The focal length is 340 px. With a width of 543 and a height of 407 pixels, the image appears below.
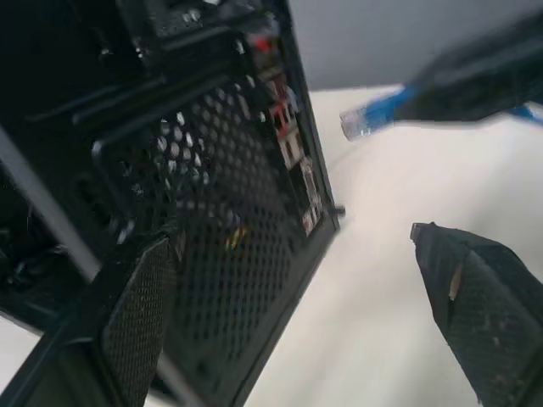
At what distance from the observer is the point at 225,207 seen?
180 mm

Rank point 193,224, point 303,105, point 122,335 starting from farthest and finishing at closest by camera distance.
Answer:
point 303,105 → point 193,224 → point 122,335

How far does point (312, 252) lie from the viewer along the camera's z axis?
26.7 cm

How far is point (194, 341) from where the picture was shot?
0.163m

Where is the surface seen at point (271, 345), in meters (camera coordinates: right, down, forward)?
(0.000, 0.093, 0.220)

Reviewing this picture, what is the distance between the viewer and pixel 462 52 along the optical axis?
4.74 inches

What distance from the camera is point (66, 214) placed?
11.3cm

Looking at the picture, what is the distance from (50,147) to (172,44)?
0.241 feet

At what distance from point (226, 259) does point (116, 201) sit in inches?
2.82

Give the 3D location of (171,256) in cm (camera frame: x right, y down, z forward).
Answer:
(-2.7, 1.4, 9.2)

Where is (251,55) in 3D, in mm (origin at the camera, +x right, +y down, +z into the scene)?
(-12, -88, 194)

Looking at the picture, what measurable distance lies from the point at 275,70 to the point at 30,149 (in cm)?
15.0

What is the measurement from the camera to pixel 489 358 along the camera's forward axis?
0.220ft

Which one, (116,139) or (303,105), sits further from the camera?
(303,105)

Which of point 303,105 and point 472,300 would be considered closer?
point 472,300

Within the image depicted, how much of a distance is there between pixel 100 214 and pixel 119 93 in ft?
0.155

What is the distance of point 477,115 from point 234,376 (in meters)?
0.175

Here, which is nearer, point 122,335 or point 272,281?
point 122,335

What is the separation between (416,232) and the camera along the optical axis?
101 mm

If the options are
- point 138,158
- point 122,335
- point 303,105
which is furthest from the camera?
point 303,105

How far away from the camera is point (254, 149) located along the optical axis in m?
0.200

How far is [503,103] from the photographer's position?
11.7 centimetres

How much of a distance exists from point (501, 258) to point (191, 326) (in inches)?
5.30
